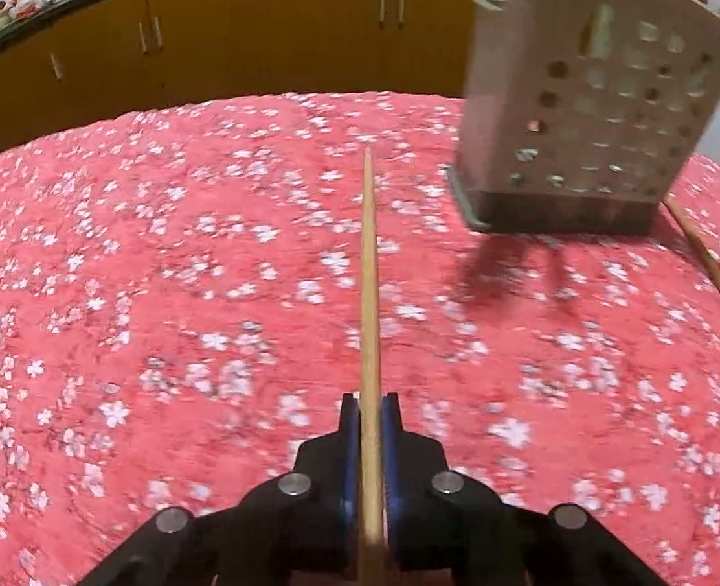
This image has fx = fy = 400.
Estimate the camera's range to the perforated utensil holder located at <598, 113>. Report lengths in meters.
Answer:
Its depth is about 0.14 m.
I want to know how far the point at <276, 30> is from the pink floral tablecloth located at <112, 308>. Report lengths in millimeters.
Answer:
It's about 1184 mm.
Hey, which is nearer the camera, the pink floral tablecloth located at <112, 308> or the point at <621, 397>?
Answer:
Going with the point at <621, 397>.
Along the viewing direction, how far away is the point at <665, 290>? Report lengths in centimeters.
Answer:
About 17 cm from the camera.
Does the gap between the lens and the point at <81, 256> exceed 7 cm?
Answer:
yes
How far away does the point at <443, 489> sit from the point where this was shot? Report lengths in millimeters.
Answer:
Depth: 75 mm.
